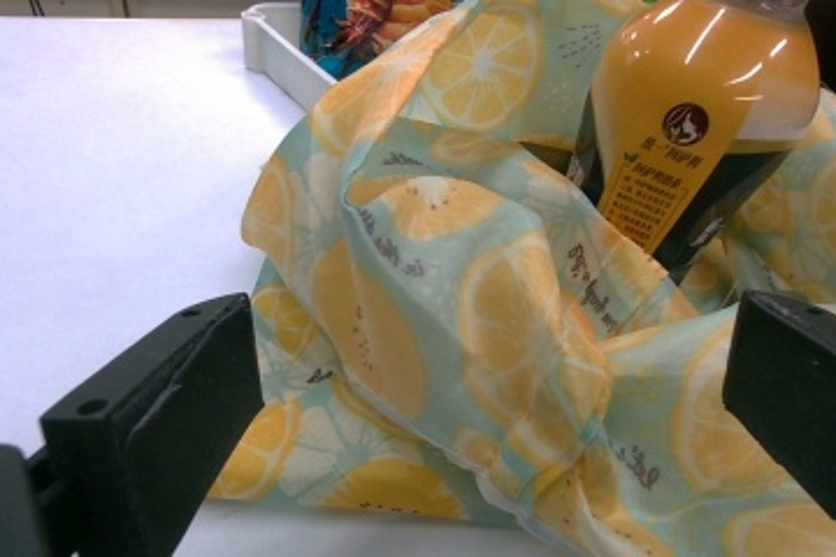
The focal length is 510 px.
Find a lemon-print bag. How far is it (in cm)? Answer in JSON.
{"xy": [493, 356], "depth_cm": 10.0}
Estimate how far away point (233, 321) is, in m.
0.082
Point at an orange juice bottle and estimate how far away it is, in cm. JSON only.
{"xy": [707, 87], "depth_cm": 12.2}
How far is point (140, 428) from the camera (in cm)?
6.0
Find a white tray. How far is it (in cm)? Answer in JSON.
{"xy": [275, 59], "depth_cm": 33.6}
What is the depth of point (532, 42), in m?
0.169
